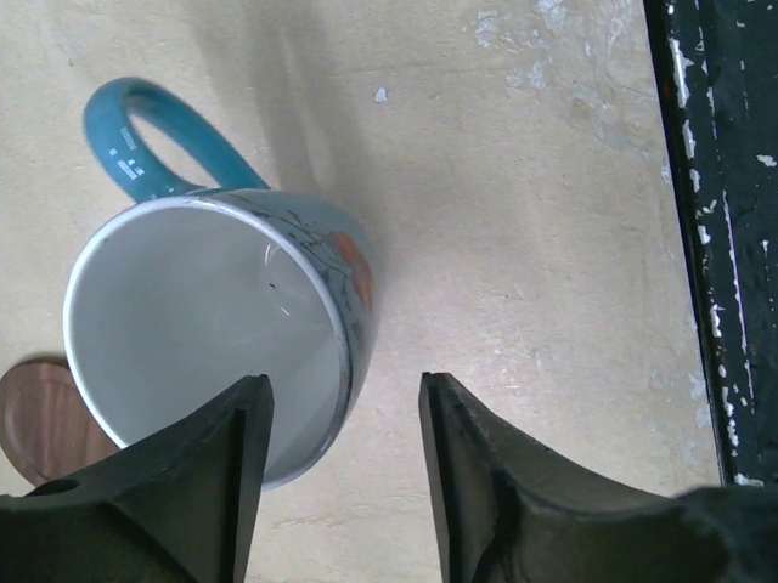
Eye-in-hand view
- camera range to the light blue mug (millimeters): 205
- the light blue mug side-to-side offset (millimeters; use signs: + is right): -52
